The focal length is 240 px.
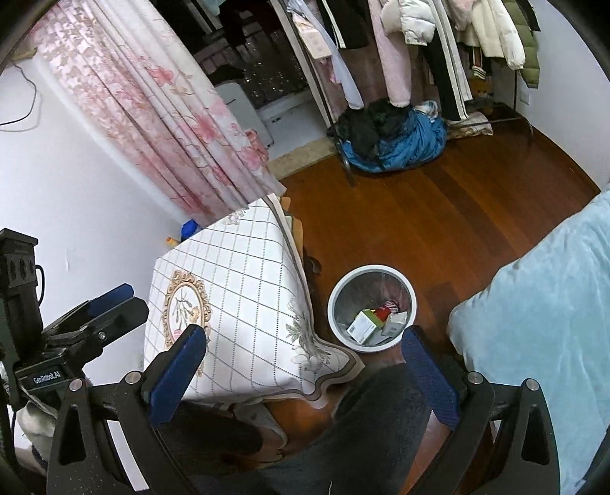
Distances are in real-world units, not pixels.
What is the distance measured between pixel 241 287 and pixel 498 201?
3.842ft

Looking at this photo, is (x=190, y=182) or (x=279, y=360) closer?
(x=279, y=360)

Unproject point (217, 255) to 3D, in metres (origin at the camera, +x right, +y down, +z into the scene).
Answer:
(-0.267, 0.024, 0.693)

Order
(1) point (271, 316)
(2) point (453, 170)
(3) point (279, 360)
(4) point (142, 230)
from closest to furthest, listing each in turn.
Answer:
1. (3) point (279, 360)
2. (1) point (271, 316)
3. (2) point (453, 170)
4. (4) point (142, 230)

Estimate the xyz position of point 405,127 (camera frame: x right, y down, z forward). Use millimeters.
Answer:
(493, -596, 986)

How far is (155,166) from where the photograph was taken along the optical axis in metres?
0.988

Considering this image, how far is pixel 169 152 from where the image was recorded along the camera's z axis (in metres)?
0.959

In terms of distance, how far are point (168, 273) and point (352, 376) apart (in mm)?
700

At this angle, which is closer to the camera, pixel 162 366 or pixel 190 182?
pixel 162 366

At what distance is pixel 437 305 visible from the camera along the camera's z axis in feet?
2.479

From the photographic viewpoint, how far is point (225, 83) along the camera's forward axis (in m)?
1.380

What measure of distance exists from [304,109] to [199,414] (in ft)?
8.452

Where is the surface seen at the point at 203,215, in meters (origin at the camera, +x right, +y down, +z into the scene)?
(-0.608, -0.196, 1.328)

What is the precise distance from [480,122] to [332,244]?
1284mm

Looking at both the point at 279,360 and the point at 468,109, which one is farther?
the point at 468,109

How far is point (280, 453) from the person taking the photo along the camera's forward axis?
0.636 metres

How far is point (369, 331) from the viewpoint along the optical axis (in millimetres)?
640

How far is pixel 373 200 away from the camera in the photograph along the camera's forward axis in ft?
3.757

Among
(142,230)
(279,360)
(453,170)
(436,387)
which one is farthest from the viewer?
(142,230)

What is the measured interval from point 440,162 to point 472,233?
1.622 ft

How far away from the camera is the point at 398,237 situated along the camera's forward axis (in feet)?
3.211

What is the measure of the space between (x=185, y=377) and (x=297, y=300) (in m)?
0.462

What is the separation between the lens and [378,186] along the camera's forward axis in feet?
3.875
